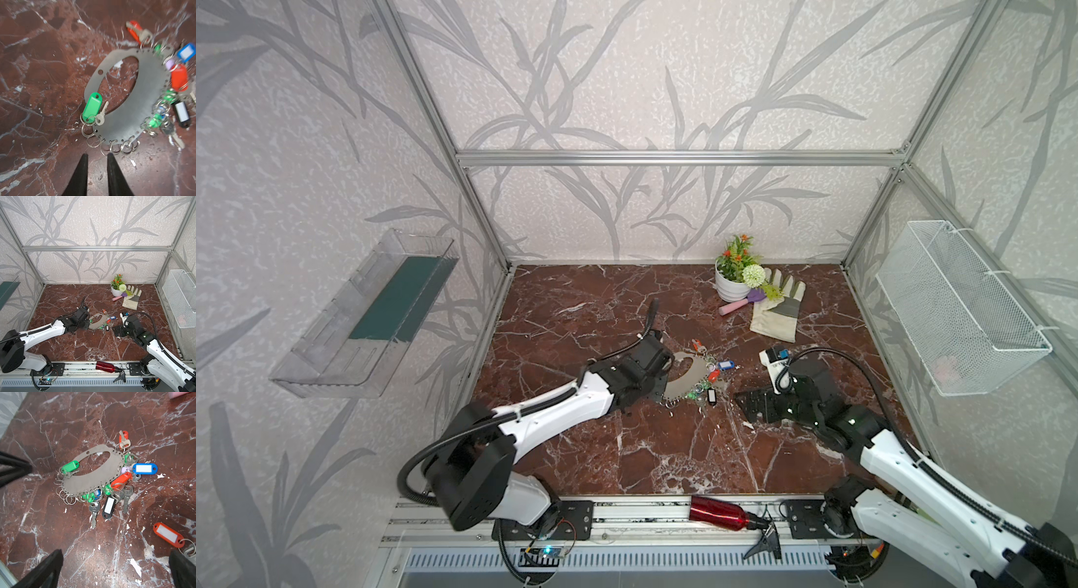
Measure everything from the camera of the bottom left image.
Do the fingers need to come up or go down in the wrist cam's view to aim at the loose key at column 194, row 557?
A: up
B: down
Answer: B: down
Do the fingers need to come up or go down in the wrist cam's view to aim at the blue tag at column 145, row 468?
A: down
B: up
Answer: B: up
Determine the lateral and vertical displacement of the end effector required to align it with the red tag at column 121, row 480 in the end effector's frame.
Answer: Right: 18 millimeters, up: 6 millimeters
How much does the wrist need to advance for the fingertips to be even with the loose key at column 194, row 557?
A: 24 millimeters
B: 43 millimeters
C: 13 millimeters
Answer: B: 43 millimeters
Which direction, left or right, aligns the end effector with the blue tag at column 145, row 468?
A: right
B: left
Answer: A: right
